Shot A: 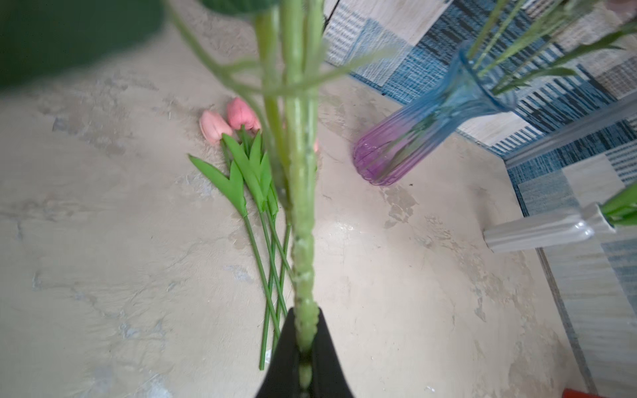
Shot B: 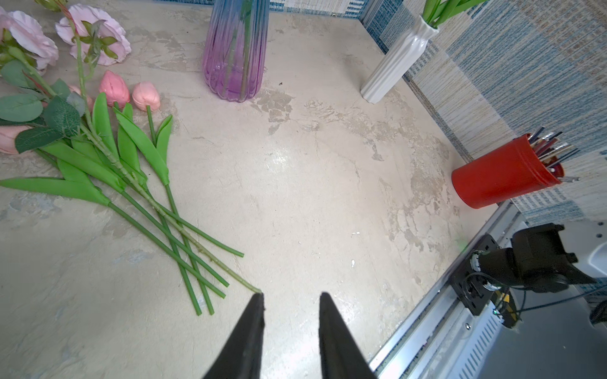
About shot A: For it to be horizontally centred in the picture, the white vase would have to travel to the left.
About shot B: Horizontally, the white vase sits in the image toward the right.
